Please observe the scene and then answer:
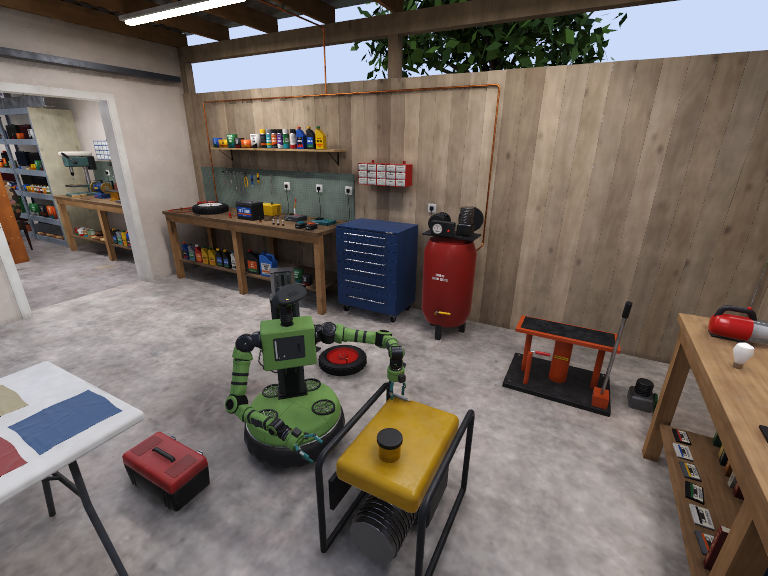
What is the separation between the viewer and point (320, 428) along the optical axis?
6.812ft

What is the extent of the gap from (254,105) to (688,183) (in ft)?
13.852

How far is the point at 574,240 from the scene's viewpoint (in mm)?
3182

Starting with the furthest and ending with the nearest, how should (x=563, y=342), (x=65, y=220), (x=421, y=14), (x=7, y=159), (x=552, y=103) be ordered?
(x=7, y=159), (x=65, y=220), (x=421, y=14), (x=552, y=103), (x=563, y=342)

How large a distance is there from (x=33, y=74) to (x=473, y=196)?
4.268 m

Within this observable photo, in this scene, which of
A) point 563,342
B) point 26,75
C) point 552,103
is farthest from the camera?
point 26,75

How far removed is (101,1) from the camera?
10.690ft

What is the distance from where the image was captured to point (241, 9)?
142.76 inches

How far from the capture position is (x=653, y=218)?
287.7 centimetres

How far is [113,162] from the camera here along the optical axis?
14.363 feet

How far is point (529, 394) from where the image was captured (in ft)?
8.941

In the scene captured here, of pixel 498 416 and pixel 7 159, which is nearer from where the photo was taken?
pixel 498 416

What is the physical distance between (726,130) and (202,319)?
14.908 feet

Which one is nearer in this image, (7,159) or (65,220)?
(65,220)

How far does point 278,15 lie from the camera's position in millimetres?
3994

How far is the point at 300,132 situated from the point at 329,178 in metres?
0.537

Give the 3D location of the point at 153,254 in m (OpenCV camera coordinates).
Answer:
(-2.951, -0.429, 4.843)

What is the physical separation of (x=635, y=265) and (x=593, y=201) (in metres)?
0.613

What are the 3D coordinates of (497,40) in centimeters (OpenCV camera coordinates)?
(194.2, -423.5, 647.3)

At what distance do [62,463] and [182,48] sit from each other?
507.9cm

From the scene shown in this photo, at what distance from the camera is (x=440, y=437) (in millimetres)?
1621

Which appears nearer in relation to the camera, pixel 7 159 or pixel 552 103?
pixel 552 103

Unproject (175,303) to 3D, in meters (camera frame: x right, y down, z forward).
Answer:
(-2.316, 0.172, 4.201)
